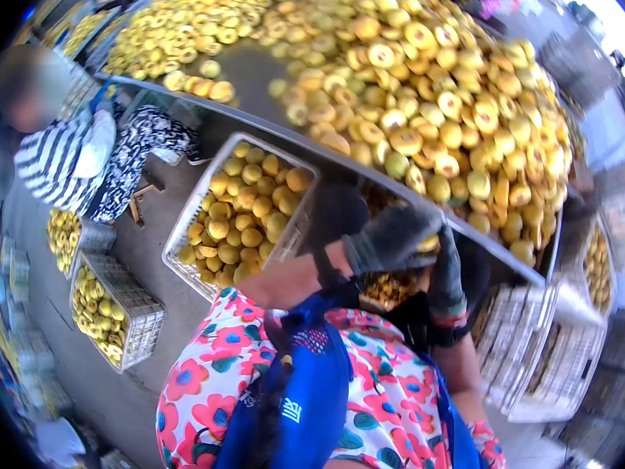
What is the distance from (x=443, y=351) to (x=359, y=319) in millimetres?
170

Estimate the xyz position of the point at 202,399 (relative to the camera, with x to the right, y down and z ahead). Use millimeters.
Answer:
(-93, 136, 148)

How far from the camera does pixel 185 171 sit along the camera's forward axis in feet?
3.451

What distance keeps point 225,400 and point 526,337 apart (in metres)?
0.644

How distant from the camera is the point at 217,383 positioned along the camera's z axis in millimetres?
172

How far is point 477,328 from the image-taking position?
1.964 feet

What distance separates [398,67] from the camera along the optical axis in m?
0.526

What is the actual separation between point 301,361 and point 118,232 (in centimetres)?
137.0

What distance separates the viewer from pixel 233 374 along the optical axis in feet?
0.621

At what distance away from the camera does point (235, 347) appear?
0.232m

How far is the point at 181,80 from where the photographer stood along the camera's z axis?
1.812ft

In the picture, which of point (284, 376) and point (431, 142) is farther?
point (431, 142)

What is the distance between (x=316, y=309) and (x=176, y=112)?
1129 mm

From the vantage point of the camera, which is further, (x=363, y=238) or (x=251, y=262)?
(x=251, y=262)

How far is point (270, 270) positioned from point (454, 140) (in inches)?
21.02

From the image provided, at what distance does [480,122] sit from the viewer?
1.438 ft

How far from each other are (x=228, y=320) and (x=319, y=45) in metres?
0.764

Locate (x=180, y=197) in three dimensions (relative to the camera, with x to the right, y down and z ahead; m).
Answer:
(-0.663, -0.183, 1.065)

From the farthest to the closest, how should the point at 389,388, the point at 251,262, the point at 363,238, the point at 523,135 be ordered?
the point at 251,262
the point at 523,135
the point at 363,238
the point at 389,388

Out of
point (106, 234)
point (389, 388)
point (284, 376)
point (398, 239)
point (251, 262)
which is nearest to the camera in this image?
point (284, 376)

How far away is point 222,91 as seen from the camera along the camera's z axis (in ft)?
1.862

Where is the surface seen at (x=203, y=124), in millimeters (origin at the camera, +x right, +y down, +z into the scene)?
(-575, -565, 1069)
